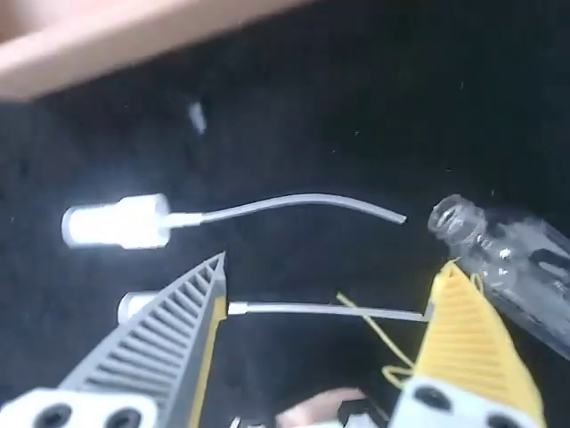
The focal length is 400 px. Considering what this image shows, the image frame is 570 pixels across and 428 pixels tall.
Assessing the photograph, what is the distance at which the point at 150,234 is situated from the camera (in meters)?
0.21

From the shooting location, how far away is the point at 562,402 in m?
0.20

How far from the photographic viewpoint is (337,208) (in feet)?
0.67

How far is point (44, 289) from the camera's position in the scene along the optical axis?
22.5 centimetres

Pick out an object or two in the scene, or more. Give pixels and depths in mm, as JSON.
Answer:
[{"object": "uncapped bottle", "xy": [499, 254], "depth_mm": 191}]

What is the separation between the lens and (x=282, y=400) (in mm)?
216

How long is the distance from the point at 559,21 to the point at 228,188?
0.18m

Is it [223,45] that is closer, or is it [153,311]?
[153,311]

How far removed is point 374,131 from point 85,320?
0.19m

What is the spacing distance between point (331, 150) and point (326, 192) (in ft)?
0.07

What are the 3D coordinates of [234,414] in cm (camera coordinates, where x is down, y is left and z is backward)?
(10.9, 2.7, -22.0)

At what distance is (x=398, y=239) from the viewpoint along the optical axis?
7.95 inches

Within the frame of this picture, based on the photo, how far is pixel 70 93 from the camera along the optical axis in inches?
8.55

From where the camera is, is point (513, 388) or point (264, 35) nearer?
point (513, 388)

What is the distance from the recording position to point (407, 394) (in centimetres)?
7.7

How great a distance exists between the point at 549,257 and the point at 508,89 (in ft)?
0.27

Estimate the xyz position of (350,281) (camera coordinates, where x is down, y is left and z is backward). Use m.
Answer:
(0.035, -0.034, -0.206)

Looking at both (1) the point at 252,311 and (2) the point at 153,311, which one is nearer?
(2) the point at 153,311
